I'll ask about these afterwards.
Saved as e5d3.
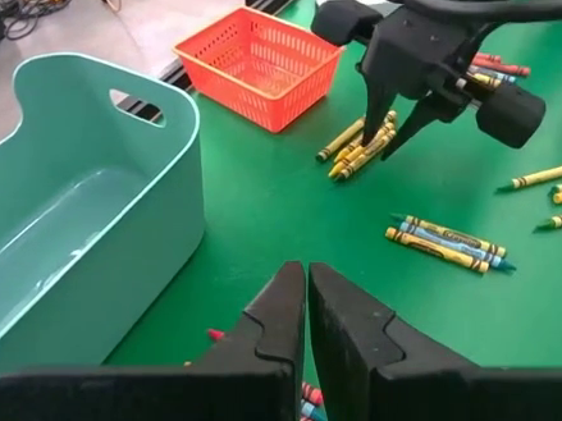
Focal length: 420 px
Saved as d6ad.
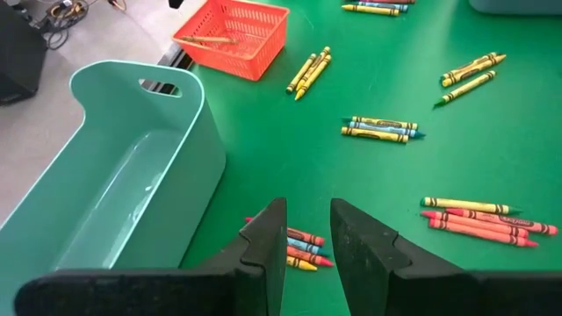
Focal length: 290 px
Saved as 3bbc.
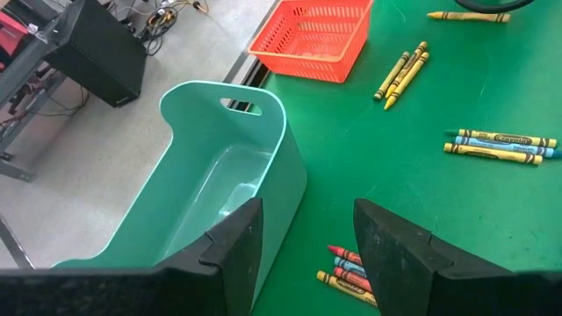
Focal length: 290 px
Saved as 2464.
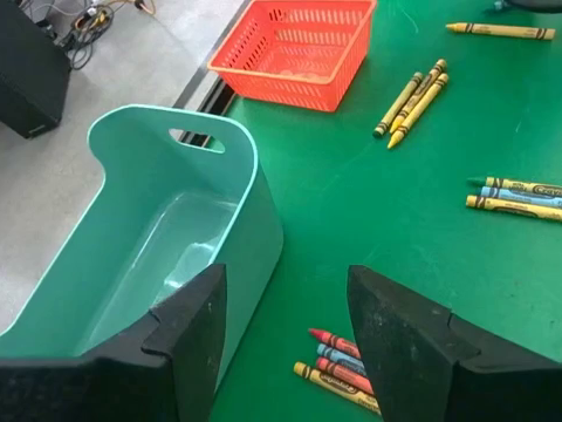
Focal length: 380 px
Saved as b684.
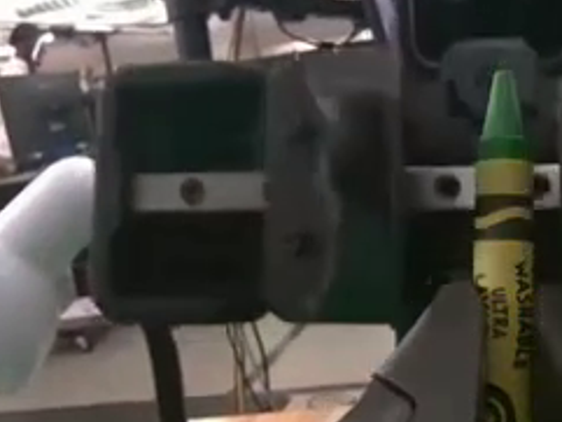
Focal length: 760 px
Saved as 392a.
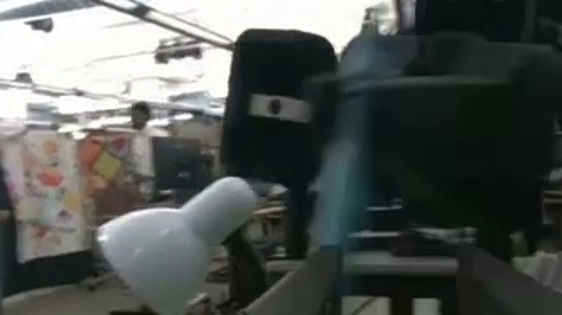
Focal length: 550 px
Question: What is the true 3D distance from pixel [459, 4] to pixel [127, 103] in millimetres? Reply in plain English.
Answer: approx 5216mm

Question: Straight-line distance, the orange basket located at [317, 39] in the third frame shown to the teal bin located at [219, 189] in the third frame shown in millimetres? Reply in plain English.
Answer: That's roughly 275mm.

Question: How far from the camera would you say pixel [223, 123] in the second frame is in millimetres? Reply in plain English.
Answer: It's about 403mm away.

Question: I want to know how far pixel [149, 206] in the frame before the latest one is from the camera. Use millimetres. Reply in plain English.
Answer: It's 189mm away.

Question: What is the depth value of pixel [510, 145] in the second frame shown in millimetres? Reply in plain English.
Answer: Pixel [510, 145] in the second frame shown sits about 316mm away.

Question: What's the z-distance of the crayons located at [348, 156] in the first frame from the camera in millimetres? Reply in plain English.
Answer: The crayons located at [348, 156] in the first frame sits about 390mm away.

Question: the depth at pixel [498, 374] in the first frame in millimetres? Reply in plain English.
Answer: Approximately 36mm.

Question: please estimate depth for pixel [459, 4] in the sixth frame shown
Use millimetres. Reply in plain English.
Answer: Roughly 203mm from the viewpoint.

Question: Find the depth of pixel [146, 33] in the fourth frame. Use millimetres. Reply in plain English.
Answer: Roughly 2321mm from the viewpoint.

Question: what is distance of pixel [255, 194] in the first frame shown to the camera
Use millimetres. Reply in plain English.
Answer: It's 379mm away.

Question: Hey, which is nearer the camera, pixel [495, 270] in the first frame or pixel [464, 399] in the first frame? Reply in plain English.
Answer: The closer one is pixel [464, 399] in the first frame.

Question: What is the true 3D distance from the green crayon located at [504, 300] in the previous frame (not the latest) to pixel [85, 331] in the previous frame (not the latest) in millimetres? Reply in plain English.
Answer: I get 4429mm.

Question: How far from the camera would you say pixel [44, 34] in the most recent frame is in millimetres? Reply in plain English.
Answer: 5159mm or so.

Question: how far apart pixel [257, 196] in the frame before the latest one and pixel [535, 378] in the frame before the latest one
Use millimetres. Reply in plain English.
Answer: Just about 104mm.

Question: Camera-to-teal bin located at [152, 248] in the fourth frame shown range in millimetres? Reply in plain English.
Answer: Roughly 386mm.

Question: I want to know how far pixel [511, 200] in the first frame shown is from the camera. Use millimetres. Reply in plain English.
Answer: I'd estimate 360mm.

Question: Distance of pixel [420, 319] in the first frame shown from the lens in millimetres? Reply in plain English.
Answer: Depth: 300mm.

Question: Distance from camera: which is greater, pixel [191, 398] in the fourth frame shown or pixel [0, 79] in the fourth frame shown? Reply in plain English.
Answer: pixel [0, 79] in the fourth frame shown

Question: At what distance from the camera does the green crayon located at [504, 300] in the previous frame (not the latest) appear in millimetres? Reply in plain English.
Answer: It's 96mm away.

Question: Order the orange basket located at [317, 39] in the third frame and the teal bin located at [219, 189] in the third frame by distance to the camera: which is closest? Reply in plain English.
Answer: The closer one is the teal bin.

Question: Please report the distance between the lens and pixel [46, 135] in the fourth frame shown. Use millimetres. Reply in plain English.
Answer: About 2163mm.

